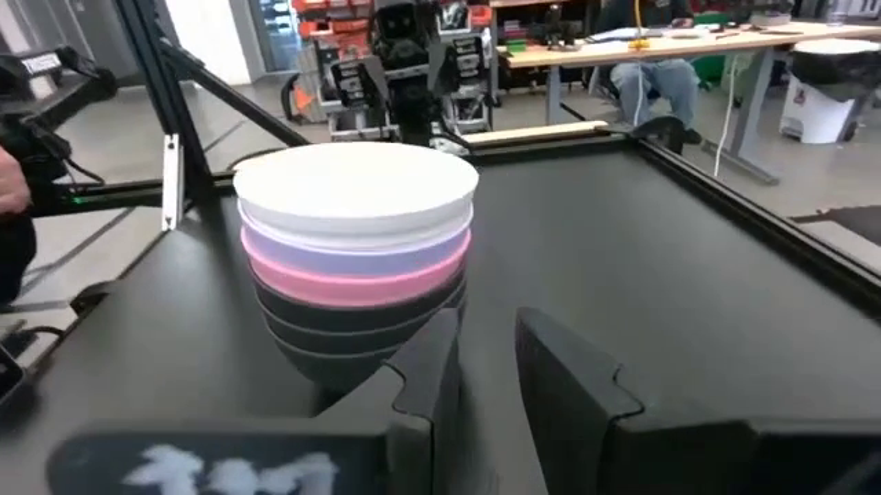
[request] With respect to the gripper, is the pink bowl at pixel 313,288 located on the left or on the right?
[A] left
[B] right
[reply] A
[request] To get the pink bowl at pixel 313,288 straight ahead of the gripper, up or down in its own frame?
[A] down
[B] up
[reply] A
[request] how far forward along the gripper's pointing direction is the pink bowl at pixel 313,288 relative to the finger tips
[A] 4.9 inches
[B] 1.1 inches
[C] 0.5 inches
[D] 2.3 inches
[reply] A
